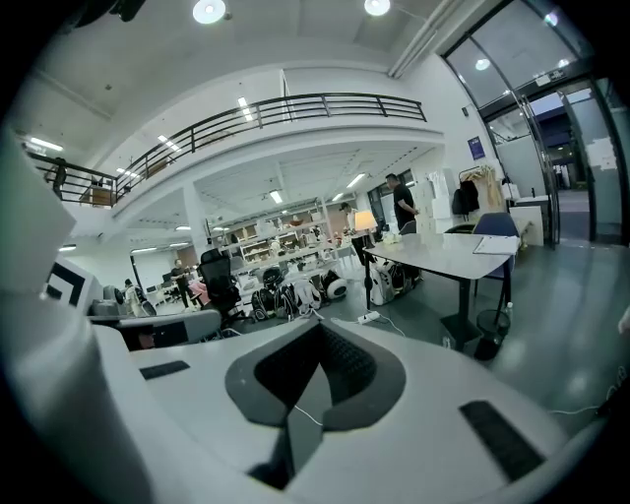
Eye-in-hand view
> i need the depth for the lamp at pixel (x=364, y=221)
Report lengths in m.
roughly 1.32 meters
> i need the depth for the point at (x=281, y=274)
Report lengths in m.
roughly 2.43 meters
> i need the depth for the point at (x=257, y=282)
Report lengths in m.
roughly 2.79 meters
